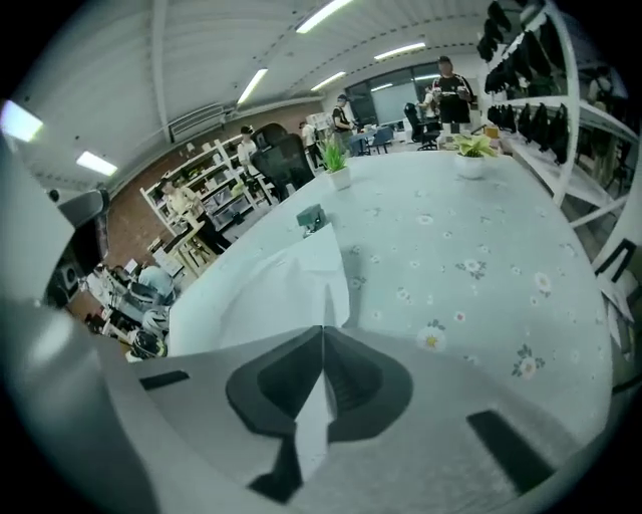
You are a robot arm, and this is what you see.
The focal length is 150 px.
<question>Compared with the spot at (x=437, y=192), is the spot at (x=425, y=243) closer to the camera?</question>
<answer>Yep.</answer>
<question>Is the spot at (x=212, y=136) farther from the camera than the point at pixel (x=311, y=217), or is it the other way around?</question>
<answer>spot at (x=212, y=136)</answer>
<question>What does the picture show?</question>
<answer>A fisheye view from a gripper over a table with a floral cloth, a sheet of white material, a small dark object and two potted plants, with people and shelves in the room behind.</answer>
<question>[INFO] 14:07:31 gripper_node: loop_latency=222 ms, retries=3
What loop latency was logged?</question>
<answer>222 ms</answer>
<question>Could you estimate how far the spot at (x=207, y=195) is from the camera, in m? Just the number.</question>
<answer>2.9</answer>
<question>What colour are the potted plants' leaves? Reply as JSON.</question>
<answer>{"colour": "green"}</answer>
